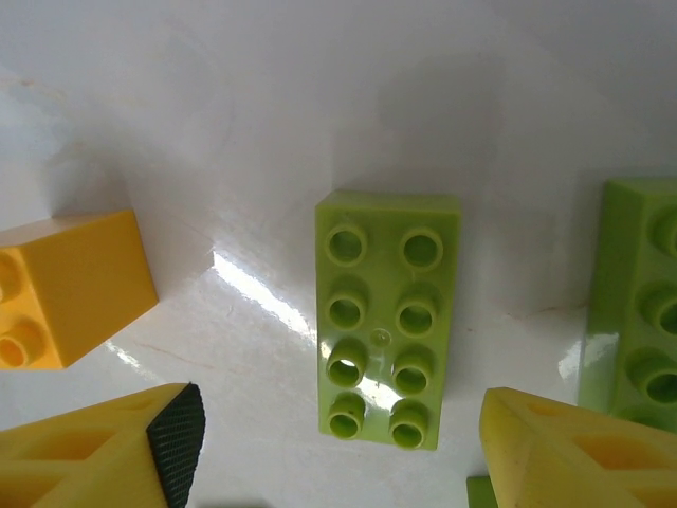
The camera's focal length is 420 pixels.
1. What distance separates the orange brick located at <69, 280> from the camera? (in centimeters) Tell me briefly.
The depth of the orange brick located at <69, 280> is 10.2 cm.
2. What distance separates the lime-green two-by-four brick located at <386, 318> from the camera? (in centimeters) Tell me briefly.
The depth of the lime-green two-by-four brick located at <386, 318> is 9.7 cm.
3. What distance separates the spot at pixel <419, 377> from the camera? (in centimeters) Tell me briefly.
The depth of the spot at pixel <419, 377> is 10.2 cm.
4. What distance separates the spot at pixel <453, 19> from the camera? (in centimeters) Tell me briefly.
The depth of the spot at pixel <453, 19> is 9.1 cm.
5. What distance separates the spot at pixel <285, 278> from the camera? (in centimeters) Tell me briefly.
The depth of the spot at pixel <285, 278> is 12.1 cm.
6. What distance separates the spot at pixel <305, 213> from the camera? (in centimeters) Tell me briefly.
The depth of the spot at pixel <305, 213> is 11.3 cm.
